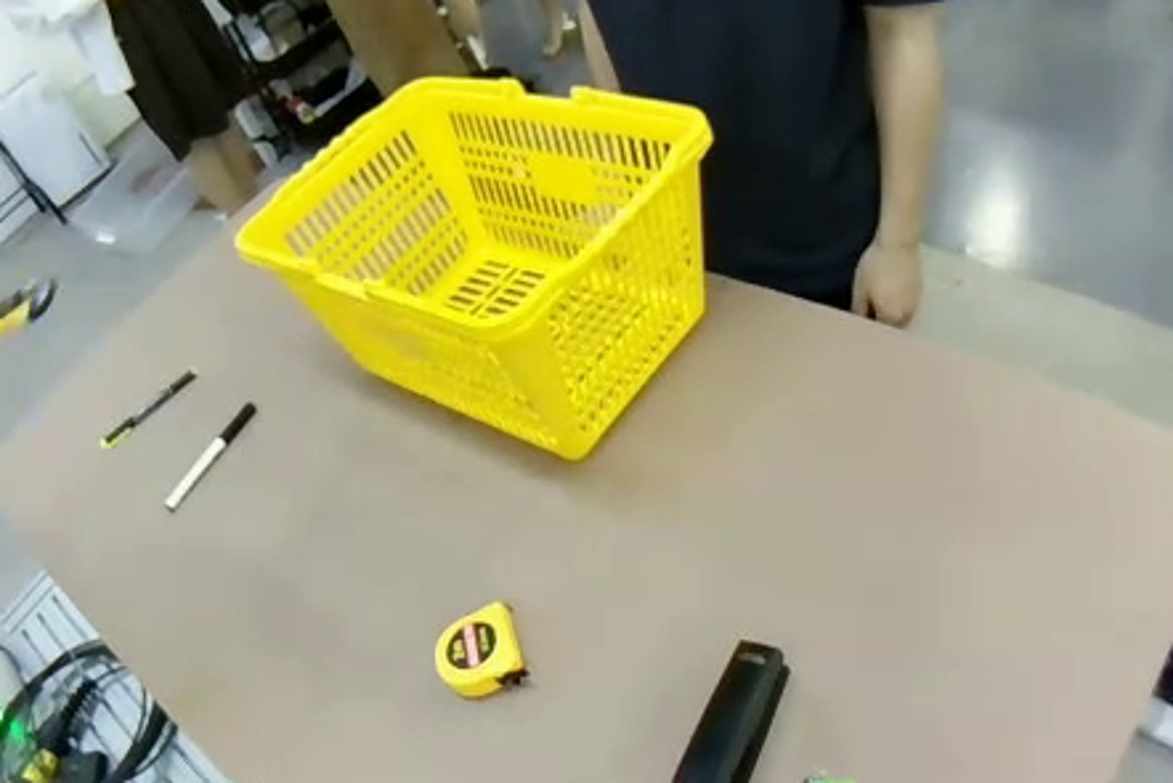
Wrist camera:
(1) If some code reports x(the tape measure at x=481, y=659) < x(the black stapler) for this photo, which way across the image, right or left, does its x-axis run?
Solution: right
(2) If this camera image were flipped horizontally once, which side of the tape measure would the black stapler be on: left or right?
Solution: left
